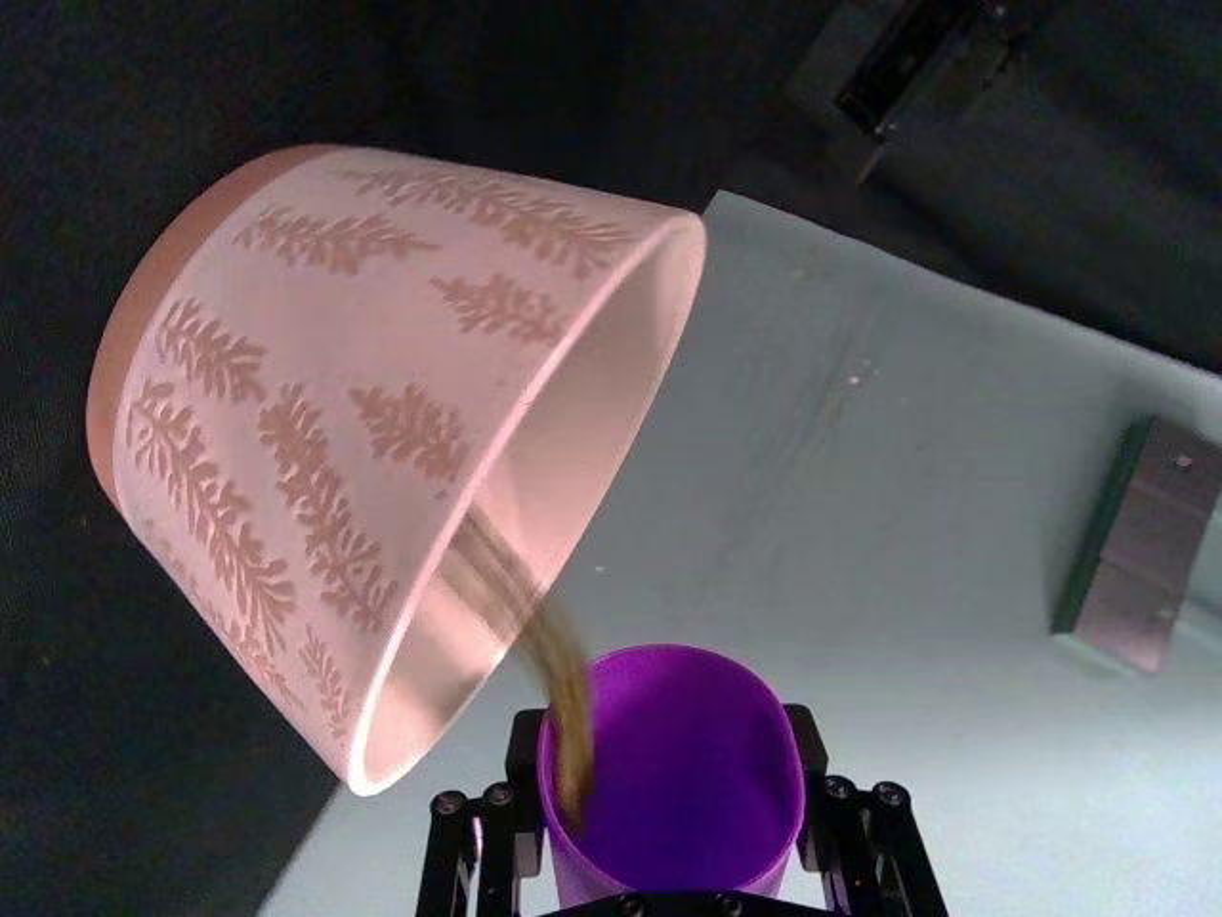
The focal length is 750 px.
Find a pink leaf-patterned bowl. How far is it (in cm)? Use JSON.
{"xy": [287, 438], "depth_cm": 10.7}
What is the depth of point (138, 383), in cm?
12.0
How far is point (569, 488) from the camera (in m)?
0.222
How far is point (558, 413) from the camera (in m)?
0.218
